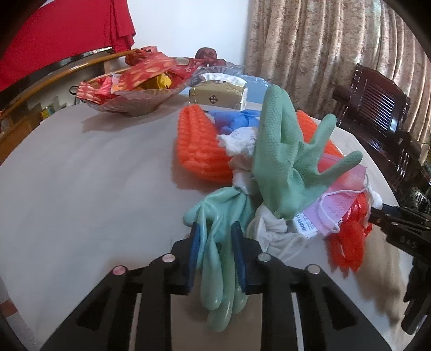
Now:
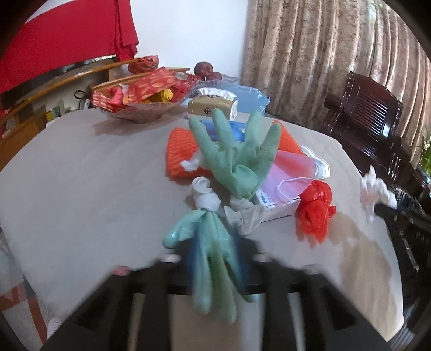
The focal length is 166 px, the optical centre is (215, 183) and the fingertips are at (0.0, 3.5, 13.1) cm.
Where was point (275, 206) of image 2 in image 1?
[316, 234]
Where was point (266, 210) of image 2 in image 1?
[306, 241]
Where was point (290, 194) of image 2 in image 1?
[335, 216]
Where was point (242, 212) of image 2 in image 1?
[274, 236]
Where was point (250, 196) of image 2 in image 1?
[290, 218]
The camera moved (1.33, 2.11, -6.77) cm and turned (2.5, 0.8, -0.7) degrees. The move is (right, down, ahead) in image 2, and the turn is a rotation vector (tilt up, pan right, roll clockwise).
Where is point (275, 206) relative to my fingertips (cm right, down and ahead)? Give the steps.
Same point in image 1: (316, 234)
Lens distortion: too large to triangulate
Depth by eye ≈ 18.0 cm
Right of the camera ≈ 6.8 cm
Down from the camera ≈ 2.6 cm
From the fingertips = (right, down, depth) - fingertips = (6.8, 2.6, 18.0) - (0.0, 3.5, 13.1) = (6.8, -0.9, 4.9) cm
Between the fingers? no
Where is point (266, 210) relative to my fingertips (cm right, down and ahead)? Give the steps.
Same point in image 1: (306, 241)
Lens distortion: too large to triangulate
Depth by eye ≈ 17.8 cm
Right of the camera ≈ 5.7 cm
Down from the camera ≈ 2.9 cm
From the fingertips = (right, down, depth) - fingertips = (5.7, 2.9, 17.8) - (0.0, 3.5, 13.1) = (5.7, -0.6, 4.7) cm
Between the fingers? no
